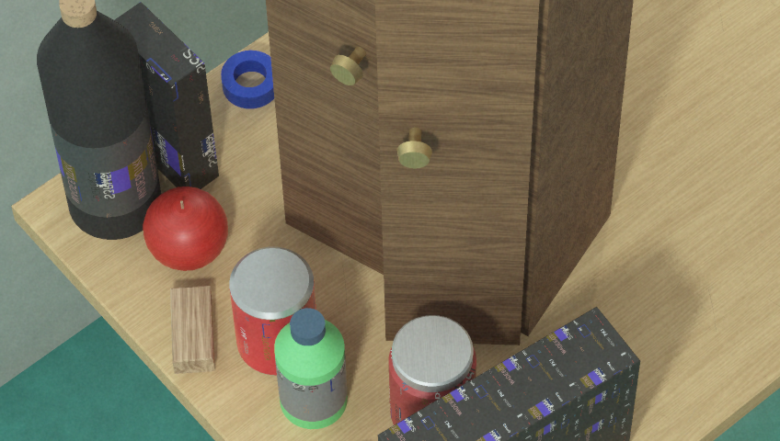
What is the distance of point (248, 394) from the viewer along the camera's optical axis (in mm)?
2375

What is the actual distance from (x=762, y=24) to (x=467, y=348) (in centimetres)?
53.1

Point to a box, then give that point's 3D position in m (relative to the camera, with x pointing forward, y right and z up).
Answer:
(174, 101), at (2.349, -0.192, 0.106)

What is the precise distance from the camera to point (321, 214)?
7.913 feet

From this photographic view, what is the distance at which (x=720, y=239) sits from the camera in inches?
96.63

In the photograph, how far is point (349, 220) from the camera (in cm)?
239.1

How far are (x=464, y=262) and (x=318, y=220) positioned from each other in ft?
0.658

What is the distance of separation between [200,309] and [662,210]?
1.450 feet

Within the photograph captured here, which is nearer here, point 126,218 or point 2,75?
point 126,218

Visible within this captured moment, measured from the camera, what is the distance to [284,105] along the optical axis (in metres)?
2.291

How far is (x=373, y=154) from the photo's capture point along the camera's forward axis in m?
2.270

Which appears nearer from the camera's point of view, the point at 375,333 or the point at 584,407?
the point at 584,407

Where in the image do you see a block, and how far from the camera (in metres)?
(192, 330), 2.383 metres

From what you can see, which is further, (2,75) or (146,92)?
(2,75)

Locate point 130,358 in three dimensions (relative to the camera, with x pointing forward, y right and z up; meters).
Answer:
(3.407, -0.335, -0.178)

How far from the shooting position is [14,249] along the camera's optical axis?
3.182 m

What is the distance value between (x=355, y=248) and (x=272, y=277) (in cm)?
13.7

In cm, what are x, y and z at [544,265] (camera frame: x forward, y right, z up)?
(233.3, 13.6, -4.0)

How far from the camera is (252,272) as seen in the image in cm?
231.4
